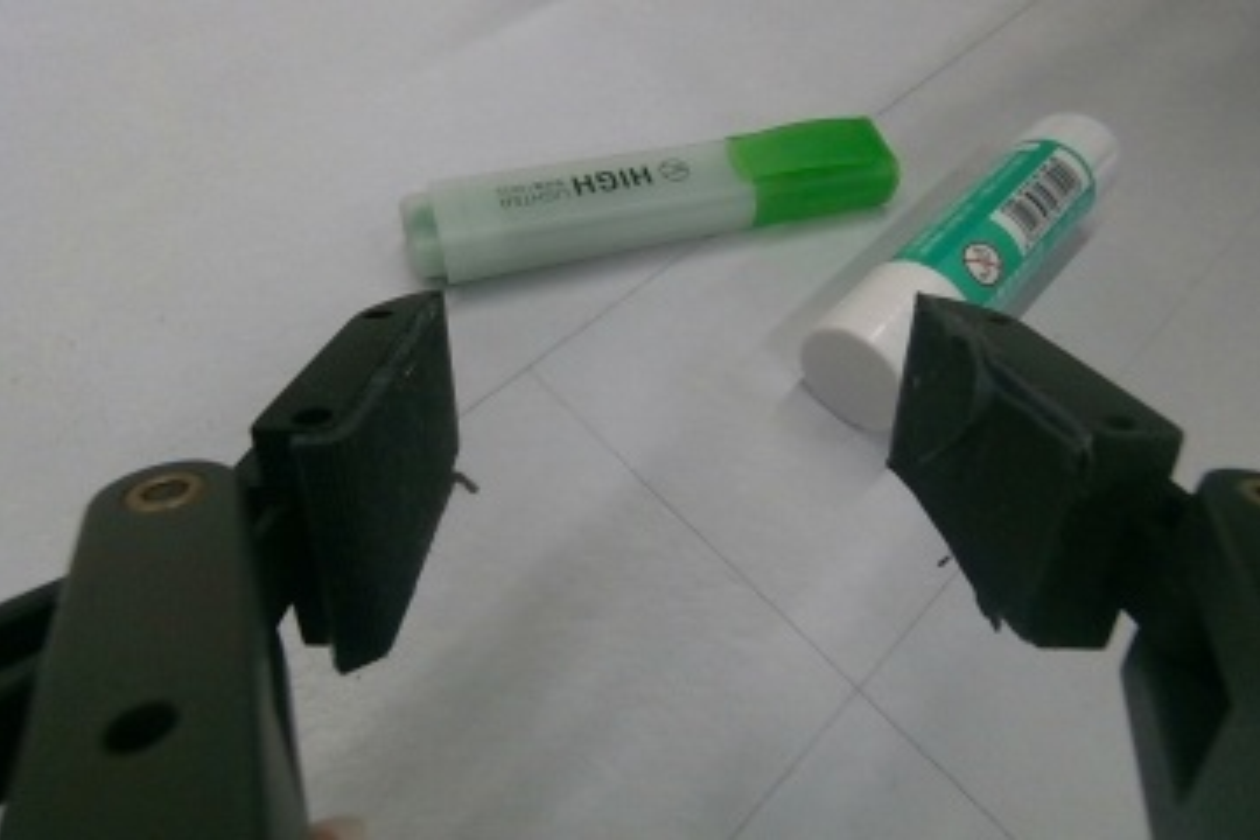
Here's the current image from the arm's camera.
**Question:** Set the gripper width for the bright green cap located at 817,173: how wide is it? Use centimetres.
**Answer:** Best guess: 2.3 centimetres.

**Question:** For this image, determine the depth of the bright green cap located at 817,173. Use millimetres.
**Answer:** About 183 millimetres.

